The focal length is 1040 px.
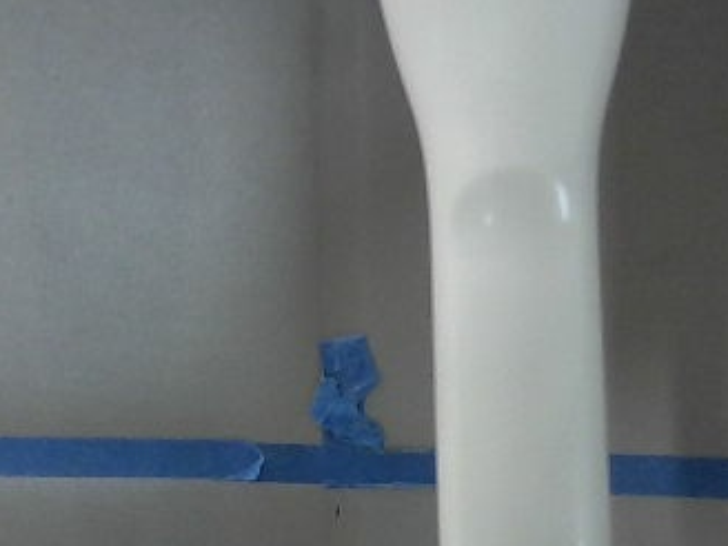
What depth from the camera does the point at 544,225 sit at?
0.450ft

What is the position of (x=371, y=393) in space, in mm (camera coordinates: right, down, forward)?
(2, 27, 230)

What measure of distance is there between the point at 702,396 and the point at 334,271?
84mm

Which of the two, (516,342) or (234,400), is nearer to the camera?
(516,342)

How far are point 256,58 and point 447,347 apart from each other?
0.323 ft

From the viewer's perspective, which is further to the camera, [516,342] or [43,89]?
[43,89]

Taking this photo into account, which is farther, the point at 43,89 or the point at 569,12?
the point at 43,89

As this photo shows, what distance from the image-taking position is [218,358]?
235 millimetres

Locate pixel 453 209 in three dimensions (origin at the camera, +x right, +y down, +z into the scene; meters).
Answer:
(0.012, -0.009, 0.141)

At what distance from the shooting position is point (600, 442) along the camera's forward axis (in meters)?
0.14

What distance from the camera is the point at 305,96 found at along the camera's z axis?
0.712 ft

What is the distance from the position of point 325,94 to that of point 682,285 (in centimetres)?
8.4

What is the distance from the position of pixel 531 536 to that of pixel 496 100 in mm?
58

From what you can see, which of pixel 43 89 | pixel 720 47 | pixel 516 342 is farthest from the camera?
pixel 43 89

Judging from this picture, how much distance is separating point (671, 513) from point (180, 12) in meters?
0.15

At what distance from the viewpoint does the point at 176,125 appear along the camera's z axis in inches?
8.79

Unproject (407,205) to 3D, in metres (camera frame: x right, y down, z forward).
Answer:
(0.009, -0.014, 0.219)

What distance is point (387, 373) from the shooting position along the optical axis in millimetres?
228

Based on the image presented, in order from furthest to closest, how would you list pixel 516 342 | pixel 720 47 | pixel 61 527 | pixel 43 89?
1. pixel 61 527
2. pixel 43 89
3. pixel 720 47
4. pixel 516 342

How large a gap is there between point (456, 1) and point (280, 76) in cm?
8.3

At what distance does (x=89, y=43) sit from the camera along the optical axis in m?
0.22

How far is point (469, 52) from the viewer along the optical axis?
13.9 centimetres

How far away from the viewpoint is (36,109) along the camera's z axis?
0.746ft
